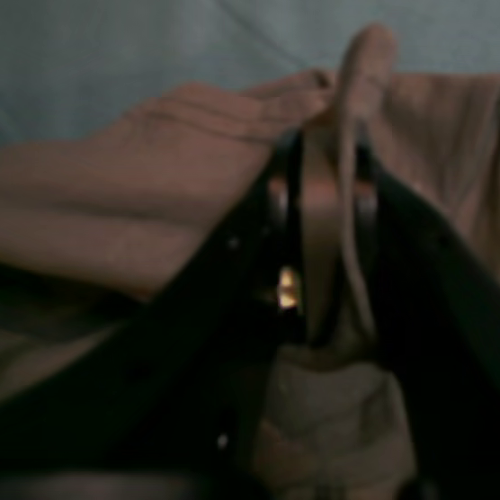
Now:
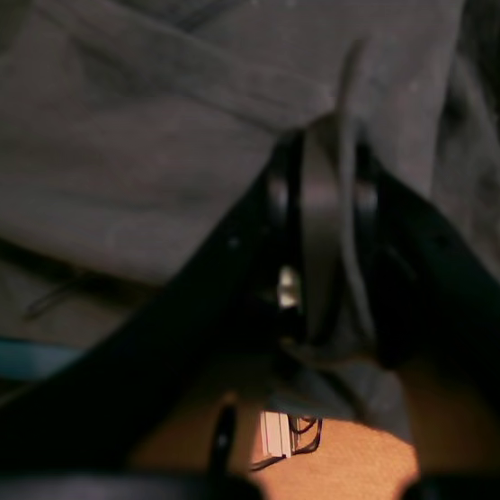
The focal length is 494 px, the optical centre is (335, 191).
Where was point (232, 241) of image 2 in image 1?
on the gripper
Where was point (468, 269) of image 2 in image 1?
on the gripper
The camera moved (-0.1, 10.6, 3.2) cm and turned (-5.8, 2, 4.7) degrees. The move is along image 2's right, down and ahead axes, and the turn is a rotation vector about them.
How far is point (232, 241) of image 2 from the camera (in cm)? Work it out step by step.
In image 1: it moves with the camera, so can't triangulate
Estimated depth ~ 8.2 cm
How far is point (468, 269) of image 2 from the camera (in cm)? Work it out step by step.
In image 1: it moves with the camera, so can't triangulate
Estimated depth ~ 7.4 cm
